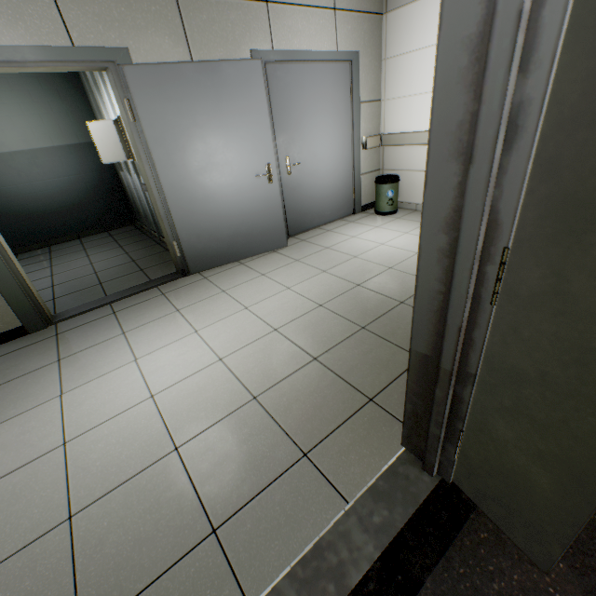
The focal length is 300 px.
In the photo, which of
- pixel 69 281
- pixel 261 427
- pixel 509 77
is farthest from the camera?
pixel 69 281

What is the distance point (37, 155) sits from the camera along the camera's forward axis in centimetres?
518

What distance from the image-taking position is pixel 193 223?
11.0 ft

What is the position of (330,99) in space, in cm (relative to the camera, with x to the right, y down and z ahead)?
(44, -270, 405)

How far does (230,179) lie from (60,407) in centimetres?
262

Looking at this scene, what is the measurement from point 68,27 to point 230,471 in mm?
3498

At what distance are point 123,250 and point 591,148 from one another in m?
5.55

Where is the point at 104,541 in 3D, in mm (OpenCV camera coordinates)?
(-829, 1045, 1278)

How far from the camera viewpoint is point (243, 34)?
3166mm

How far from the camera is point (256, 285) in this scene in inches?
126

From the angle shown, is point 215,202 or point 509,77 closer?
point 509,77

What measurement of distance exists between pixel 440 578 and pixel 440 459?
0.40m

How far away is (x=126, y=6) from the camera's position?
255 centimetres

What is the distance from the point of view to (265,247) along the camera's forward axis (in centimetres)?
390

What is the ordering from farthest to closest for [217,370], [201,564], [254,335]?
[254,335], [217,370], [201,564]

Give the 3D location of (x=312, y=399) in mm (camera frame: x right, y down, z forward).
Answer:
(87, 612, 1805)

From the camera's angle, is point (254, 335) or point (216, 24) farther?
point (216, 24)

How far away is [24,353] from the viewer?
2.60m

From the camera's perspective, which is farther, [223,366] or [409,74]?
[409,74]

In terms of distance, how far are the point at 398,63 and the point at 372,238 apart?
2565 mm

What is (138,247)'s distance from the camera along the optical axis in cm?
494

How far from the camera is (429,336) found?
1077mm

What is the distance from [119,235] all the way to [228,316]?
4.37m
